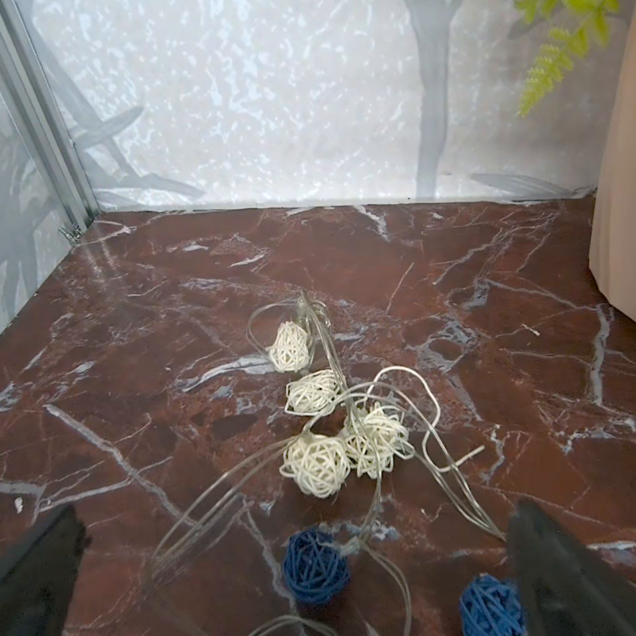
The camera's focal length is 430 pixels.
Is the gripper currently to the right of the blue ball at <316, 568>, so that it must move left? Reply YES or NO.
NO

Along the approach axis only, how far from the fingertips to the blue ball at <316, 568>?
around 46 mm

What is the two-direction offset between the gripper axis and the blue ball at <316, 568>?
right by 11 mm and down by 91 mm

